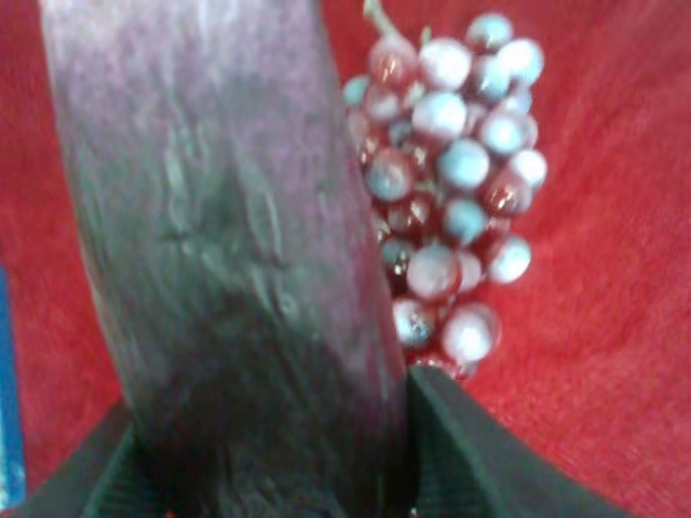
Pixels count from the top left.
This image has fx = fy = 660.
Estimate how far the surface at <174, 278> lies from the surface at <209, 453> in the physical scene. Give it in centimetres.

approx 2.6 centimetres

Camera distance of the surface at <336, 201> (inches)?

3.5 inches or so.

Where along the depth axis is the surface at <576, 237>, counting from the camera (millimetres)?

Roughly 281 millimetres from the viewpoint.

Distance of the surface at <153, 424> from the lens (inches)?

The depth is 3.8 inches.

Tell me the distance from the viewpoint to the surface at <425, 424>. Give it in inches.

Its depth is about 4.0 inches.

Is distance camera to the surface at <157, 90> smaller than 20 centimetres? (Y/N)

Y

